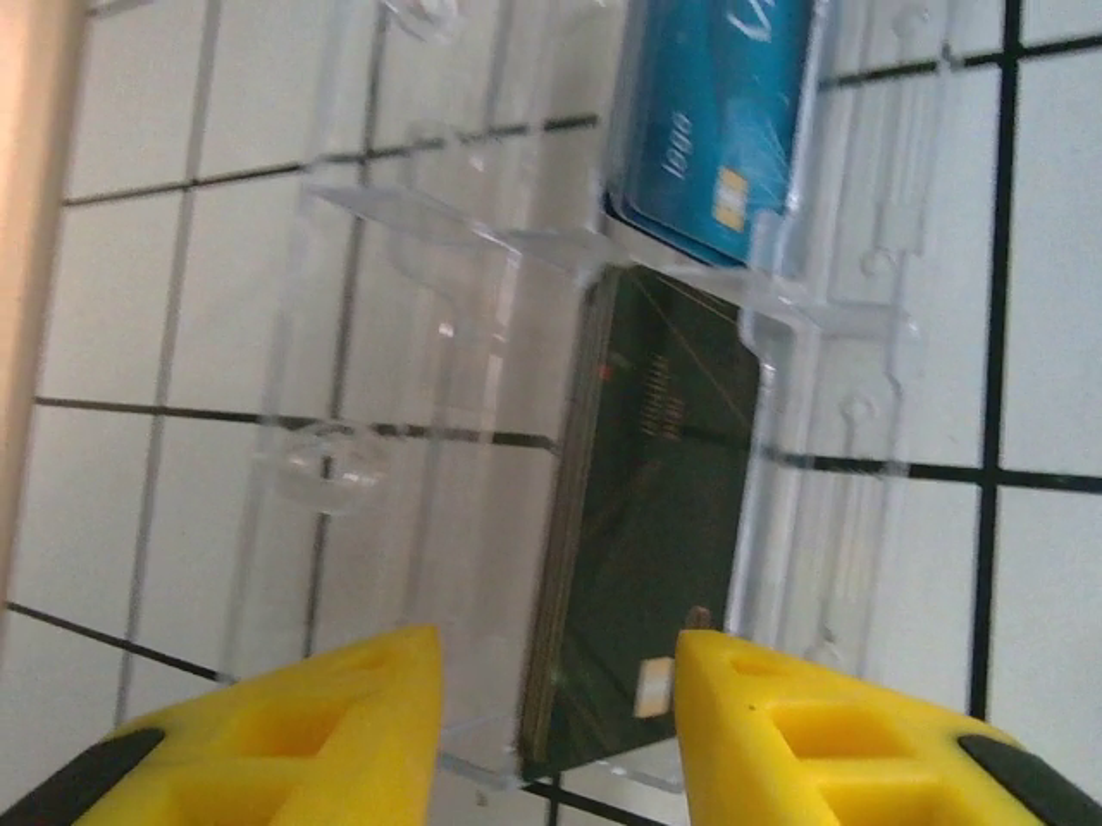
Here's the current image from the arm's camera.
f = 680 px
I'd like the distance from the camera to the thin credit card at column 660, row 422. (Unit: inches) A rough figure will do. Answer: About 5 in.
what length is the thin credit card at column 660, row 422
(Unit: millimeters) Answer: Estimated 87 mm.
